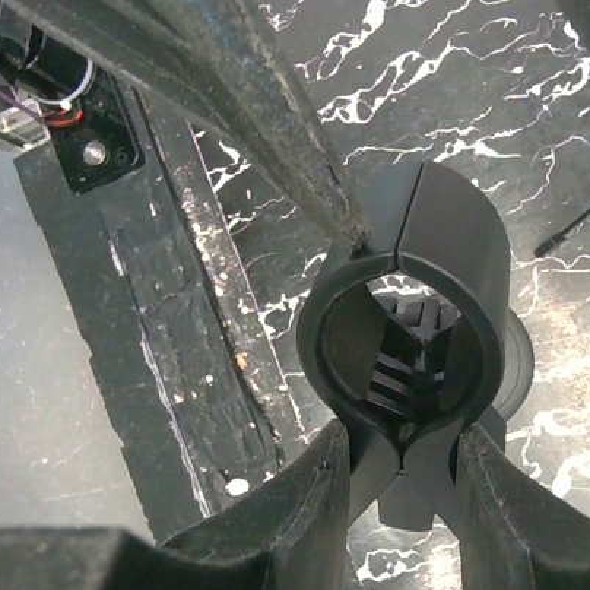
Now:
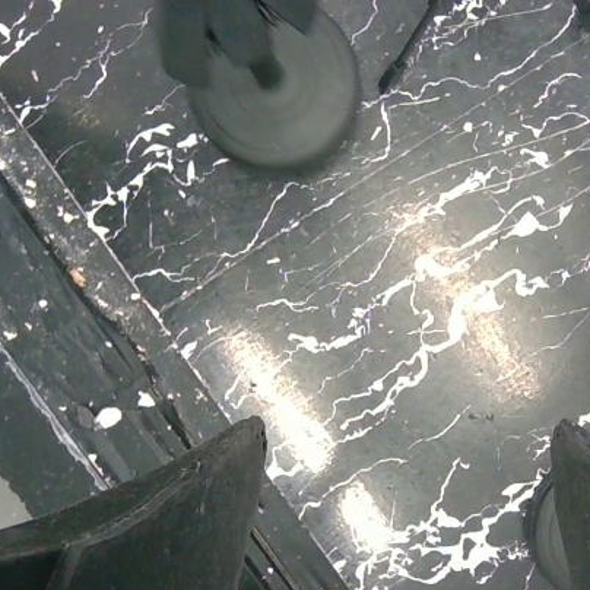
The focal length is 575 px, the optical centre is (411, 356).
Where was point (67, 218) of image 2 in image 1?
[244, 310]
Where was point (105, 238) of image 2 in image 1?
[271, 337]
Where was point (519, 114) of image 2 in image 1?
out of view
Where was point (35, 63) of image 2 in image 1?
[250, 184]
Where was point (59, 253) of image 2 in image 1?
[231, 337]
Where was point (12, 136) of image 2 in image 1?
[219, 235]
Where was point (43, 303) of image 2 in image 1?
[209, 378]
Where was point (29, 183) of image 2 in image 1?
[222, 275]
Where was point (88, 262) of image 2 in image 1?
[252, 349]
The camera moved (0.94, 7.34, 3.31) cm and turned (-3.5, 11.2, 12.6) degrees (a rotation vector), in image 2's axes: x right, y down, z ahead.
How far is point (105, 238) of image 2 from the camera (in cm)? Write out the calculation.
Match in image 1: (271, 337)
Lens distortion: small
Without the rotation = (271, 337) rotated by (3.5, -11.2, -12.6) degrees = (140, 346)
Shift in y = 346 - 238 = 108 px
Pixels from centre = 346 - 356 = -10 px
Depth = (focal length * move down - pixels from centre * move ahead) / shift = (575 * 7.34 - (-10) * 3.31) / 108 = (4220.5 - (-33.1)) / 108 = 4253.6 / 108 = 39.4 cm
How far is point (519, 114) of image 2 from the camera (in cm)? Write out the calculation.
Match in image 1: out of view, so can't triangulate
Estimated depth: about 40.5 cm
